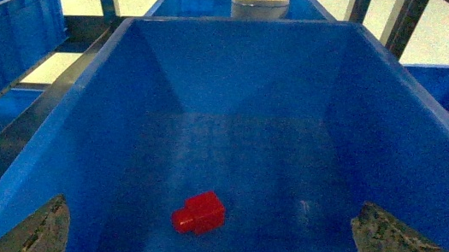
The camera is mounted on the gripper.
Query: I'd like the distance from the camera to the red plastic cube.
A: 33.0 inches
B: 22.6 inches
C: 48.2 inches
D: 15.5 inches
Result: D: 15.5 inches
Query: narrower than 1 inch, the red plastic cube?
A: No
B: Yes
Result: A: No
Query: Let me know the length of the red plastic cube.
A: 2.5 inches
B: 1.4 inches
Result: A: 2.5 inches
